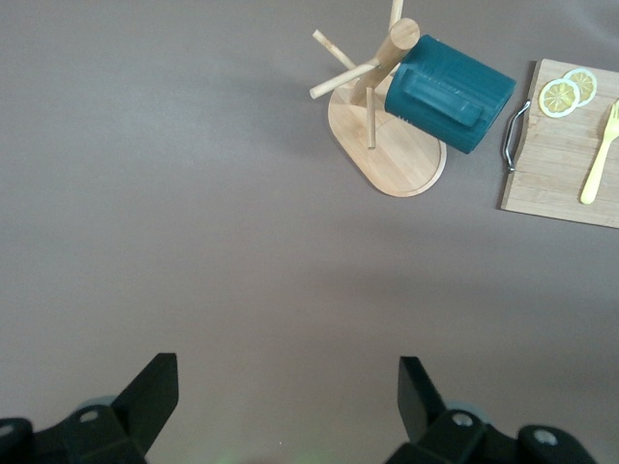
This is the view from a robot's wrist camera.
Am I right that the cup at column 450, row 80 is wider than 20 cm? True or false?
False.
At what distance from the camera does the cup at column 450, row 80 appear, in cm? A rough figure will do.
33 cm.
